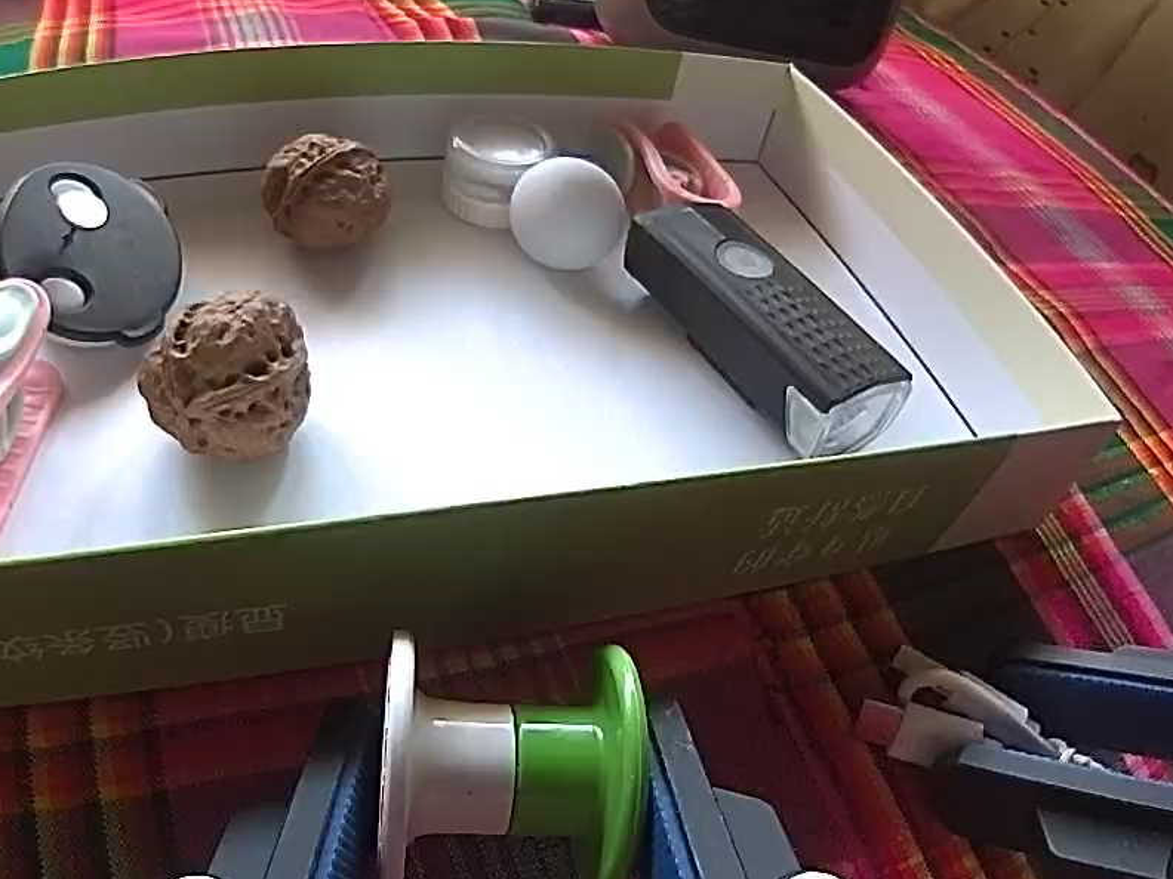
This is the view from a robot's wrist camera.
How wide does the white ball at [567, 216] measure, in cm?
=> I'd estimate 2.6 centimetres.
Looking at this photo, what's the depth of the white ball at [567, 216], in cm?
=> It's about 19.5 centimetres away.
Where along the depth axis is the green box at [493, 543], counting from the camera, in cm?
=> That's 11.8 centimetres.
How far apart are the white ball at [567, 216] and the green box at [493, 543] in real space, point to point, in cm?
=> Straight line: 10.4 centimetres.
